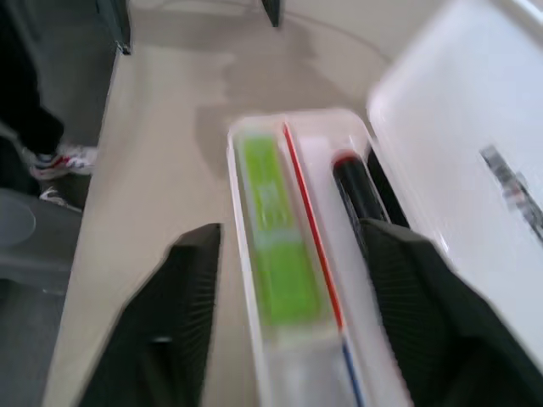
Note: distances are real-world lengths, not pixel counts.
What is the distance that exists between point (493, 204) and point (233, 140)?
6.17 inches

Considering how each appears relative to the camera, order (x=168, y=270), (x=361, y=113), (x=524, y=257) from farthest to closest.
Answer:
(x=361, y=113), (x=524, y=257), (x=168, y=270)

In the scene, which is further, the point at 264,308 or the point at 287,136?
the point at 287,136

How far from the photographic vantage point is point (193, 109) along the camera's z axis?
0.256m

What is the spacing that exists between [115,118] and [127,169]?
0.054 metres

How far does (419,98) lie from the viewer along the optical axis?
20.0 cm

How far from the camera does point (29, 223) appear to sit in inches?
14.14

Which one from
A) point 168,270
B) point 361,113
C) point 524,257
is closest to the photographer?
point 168,270

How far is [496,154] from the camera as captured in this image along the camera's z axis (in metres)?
0.158

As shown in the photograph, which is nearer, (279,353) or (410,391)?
(410,391)

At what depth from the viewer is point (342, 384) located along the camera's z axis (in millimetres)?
147

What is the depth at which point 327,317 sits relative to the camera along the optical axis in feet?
0.536

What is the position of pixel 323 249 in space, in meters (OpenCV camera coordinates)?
(0.031, 0.026, 0.184)

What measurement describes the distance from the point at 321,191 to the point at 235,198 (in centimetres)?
5.3

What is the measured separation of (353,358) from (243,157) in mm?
133

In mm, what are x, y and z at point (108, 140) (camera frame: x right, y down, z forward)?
(-112, -44, 238)

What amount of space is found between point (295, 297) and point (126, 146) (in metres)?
0.157

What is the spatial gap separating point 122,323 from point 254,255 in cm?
11.9

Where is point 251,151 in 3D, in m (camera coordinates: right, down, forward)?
(-0.010, -0.034, 0.221)

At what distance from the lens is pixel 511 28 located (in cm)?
15.6

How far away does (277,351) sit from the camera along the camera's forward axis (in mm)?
156

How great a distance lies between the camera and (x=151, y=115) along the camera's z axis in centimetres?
25.3

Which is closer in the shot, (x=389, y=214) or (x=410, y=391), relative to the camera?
(x=410, y=391)
